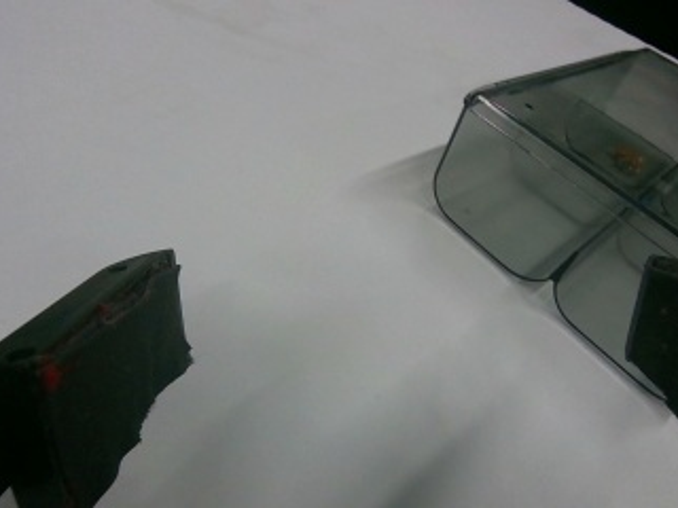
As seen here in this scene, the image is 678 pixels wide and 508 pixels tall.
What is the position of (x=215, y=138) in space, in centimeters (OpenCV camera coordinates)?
(-5.0, -4.7, 18.8)

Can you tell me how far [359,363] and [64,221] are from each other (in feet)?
0.326

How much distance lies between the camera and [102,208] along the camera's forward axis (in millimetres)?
151

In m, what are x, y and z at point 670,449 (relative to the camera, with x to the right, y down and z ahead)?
(0.102, 0.060, 0.135)

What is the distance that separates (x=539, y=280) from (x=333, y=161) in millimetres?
95

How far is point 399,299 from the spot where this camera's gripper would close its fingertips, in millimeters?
40

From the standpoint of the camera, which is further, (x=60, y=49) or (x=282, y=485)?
(x=60, y=49)

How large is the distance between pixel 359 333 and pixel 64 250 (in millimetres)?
89

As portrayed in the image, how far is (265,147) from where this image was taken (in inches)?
7.55

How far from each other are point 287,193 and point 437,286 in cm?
6.6

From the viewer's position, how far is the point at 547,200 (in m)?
0.148

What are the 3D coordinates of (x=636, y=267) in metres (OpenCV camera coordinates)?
(0.090, 0.004, 0.134)

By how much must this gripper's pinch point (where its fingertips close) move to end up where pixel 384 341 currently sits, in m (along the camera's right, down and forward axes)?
(-0.002, 0.019, 0.026)

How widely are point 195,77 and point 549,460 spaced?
0.208 m

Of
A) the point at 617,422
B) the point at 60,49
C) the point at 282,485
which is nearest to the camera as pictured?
the point at 282,485

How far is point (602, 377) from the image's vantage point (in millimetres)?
148

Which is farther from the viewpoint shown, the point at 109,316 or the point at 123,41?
the point at 123,41

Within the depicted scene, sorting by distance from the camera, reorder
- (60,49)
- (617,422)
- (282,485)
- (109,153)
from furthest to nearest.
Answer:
(60,49) → (109,153) → (617,422) → (282,485)

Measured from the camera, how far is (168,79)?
0.209 m

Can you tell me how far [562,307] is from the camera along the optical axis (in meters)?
0.160

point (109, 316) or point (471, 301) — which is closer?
point (109, 316)

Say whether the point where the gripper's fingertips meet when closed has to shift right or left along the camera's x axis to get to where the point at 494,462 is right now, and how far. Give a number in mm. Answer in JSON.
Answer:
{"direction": "right", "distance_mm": 26}

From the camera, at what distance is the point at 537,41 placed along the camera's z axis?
1.226 ft

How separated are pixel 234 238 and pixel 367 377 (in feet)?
0.209

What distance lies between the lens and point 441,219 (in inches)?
7.31

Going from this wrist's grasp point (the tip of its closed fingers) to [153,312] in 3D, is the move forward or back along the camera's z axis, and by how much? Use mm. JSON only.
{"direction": "back", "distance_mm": 35}

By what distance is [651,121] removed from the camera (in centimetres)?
26.4
